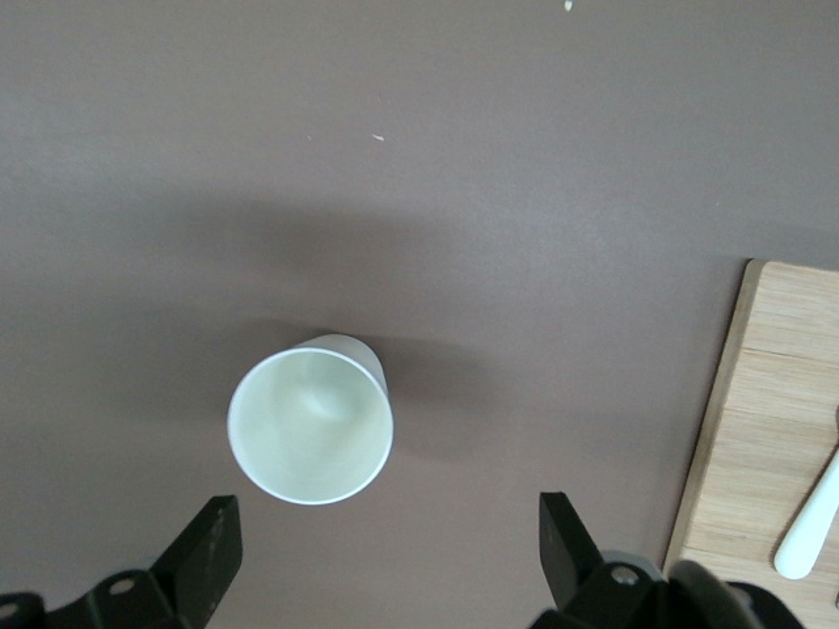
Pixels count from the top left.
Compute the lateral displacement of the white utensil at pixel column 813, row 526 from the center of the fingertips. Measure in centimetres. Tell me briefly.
Approximately 25.0 cm right.
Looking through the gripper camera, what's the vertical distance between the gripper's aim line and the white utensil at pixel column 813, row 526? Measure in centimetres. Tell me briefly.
Approximately 8.4 cm down.
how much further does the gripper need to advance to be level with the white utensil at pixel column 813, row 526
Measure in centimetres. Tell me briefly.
13.1 cm or so.
